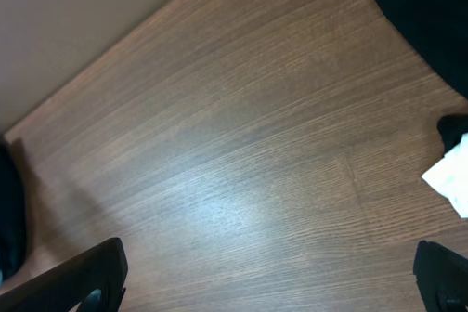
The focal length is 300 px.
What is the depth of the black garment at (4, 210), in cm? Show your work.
Real size ~ 24.2 cm
Edges: (0, 145), (8, 276)
Size in pixels = sqrt((8 - 0)**2 + (276 - 145)**2) = 131 px
Distance = focal length * real size / size in pixels = 300 * 24.2 / 131 = 55.4 cm
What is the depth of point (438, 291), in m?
0.083
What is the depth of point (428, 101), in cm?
28.2
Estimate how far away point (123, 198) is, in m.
0.450
